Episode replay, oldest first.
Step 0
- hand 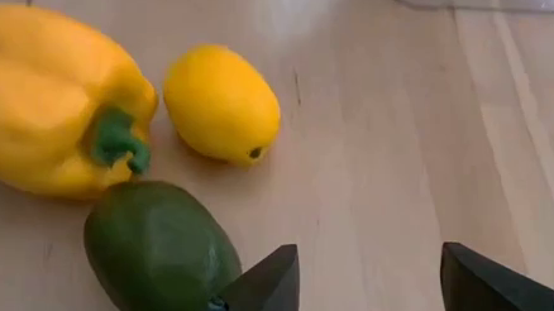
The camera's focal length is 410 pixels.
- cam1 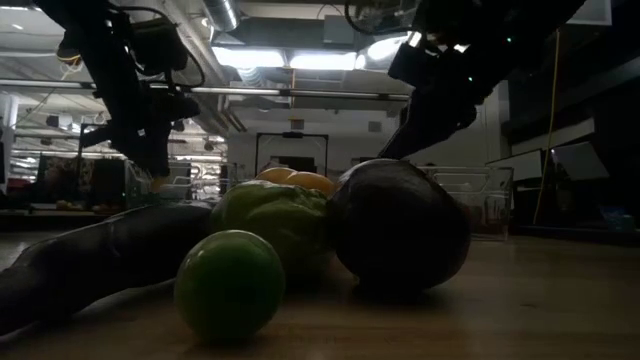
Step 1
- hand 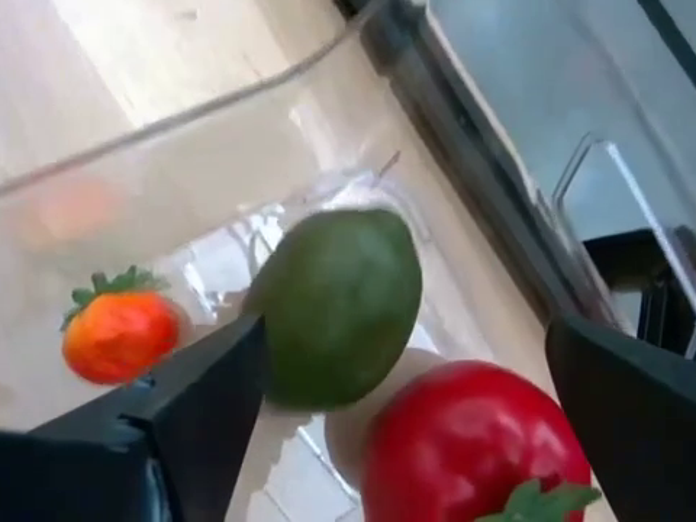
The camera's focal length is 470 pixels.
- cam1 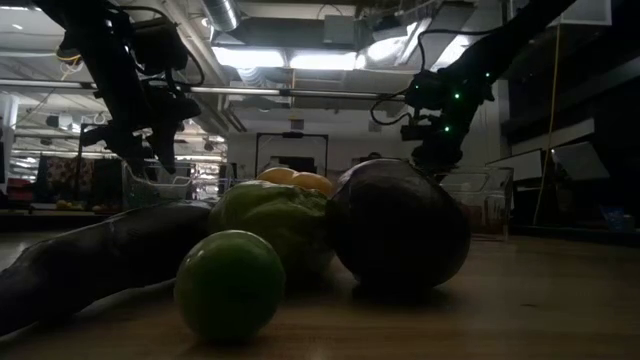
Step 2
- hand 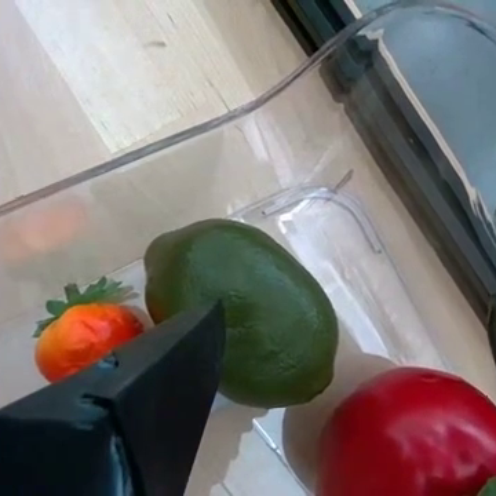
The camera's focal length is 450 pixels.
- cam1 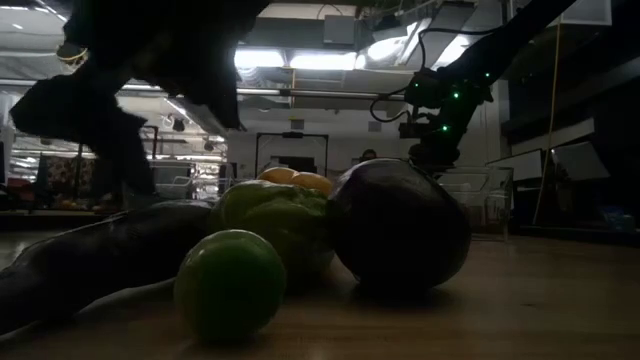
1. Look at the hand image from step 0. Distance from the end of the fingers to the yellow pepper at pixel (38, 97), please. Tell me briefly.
The yellow pepper at pixel (38, 97) is 0.141m away.
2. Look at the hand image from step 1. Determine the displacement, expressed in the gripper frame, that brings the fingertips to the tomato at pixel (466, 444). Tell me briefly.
Looks like 0.017m to the right, 0.028m down and 0.002m back.
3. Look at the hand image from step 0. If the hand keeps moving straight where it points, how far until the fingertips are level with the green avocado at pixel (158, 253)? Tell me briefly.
Approx. 0.040m.
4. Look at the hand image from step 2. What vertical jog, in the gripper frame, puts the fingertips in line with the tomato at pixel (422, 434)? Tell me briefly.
Shift 0.036m down to line up.
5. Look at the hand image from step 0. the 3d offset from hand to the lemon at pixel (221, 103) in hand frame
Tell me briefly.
Shift 0.059m to the left, 0.032m up and 0.100m forward.
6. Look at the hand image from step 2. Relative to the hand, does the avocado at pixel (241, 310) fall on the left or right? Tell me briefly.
Left, that's it.
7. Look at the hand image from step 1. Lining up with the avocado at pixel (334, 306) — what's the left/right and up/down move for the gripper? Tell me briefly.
Just 0.016m to the left and 0.001m up.
